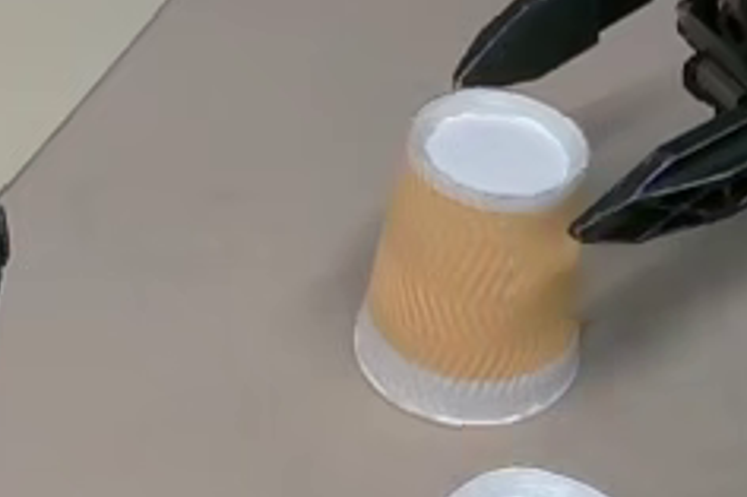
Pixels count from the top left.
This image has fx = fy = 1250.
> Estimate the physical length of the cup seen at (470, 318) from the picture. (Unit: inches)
close to 4.0 in
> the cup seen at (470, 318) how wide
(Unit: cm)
5.9 cm wide.
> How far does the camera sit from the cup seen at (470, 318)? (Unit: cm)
Roughly 36.5 cm.
